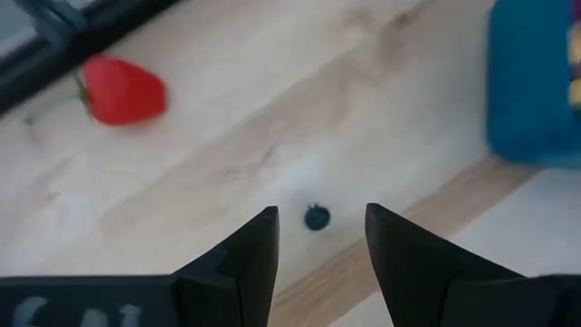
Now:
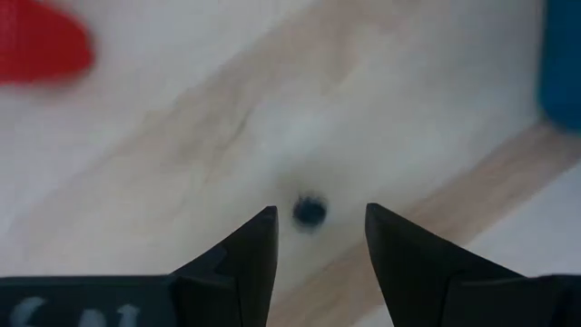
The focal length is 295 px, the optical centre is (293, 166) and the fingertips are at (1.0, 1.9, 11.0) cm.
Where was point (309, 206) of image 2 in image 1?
[316, 213]
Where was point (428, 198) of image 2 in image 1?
[408, 210]
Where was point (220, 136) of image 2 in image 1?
[251, 162]
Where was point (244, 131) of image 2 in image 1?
[270, 158]
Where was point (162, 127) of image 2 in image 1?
[208, 155]
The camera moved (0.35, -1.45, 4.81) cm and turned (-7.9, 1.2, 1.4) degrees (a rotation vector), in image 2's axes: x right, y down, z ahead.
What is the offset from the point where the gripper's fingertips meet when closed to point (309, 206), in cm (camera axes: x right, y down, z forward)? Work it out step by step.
Same point in image 1: (316, 213)
Lens distortion: small
Without the rotation = (316, 213) rotated by (7.9, -1.2, -1.4) degrees = (310, 171)
Disparity in y = 171 - 206 = -35 px
Pixels from centre = 171 - 166 = 5 px
Depth = (focal length * move down - pixels from centre * move ahead) / disparity = (295 * (-1.45) - 5 * 4.81) / (-35) = (-427.75 - 24.05) / (-35) = -451.8 / (-35) = 12.9 cm
Right of the camera = (x - centre x) * depth / focal length = (309 - 293) * 12.9 / 295 = 0.7 cm
Down from the camera = (y - centre y) * depth / focal length = (206 - 166) * 12.9 / 295 = 1.7 cm
From the fingertips = (right, down, depth) - fingertips = (0.7, 1.7, 12.9) - (1.0, 1.9, 11.0) = (-0.3, -0.2, 1.9) cm
Between the fingers? no
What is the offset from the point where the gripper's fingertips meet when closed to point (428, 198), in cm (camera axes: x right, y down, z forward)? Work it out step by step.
Same point in image 1: (408, 210)
Lens distortion: small
Without the rotation = (408, 210) rotated by (7.9, -1.2, -1.4) degrees = (400, 166)
Disparity in y = 166 - 198 = -32 px
Pixels from centre = 166 - 166 = 0 px
Depth = (focal length * move down - pixels from centre * move ahead) / disparity = (295 * (-1.45) - 0 * 4.81) / (-32) = (-427.75 - 0) / (-32) = -427.75 / (-32) = 13.4 cm
Right of the camera = (x - centre x) * depth / focal length = (428 - 293) * 13.4 / 295 = 6.1 cm
Down from the camera = (y - centre y) * depth / focal length = (198 - 166) * 13.4 / 295 = 1.5 cm
From the fingertips = (right, down, depth) - fingertips = (6.1, 1.5, 13.4) - (1.0, 1.9, 11.0) = (5.1, -0.4, 2.4) cm
Between the fingers? no
